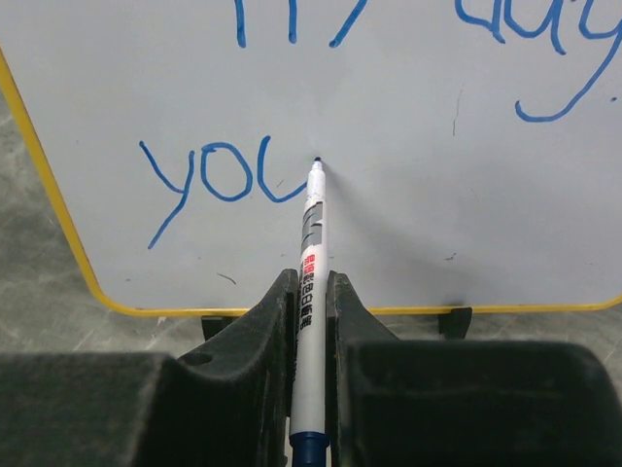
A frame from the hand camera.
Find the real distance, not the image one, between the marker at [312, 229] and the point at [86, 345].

21.9 cm

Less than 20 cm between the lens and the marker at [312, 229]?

Yes

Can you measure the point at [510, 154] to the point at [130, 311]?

23.7 cm

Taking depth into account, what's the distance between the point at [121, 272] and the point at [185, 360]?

18.8 cm

